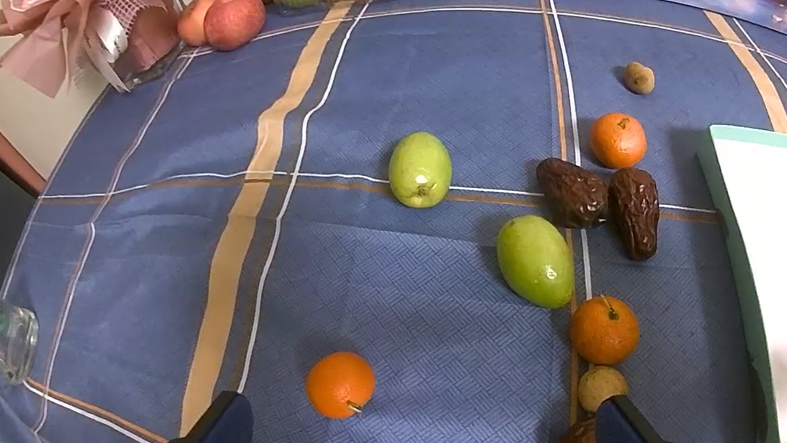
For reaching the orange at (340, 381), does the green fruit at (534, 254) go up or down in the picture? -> down
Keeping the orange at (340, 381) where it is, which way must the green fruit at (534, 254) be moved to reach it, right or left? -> left
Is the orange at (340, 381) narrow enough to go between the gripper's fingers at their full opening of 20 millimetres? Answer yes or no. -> no
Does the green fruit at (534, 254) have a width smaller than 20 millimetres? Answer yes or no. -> no
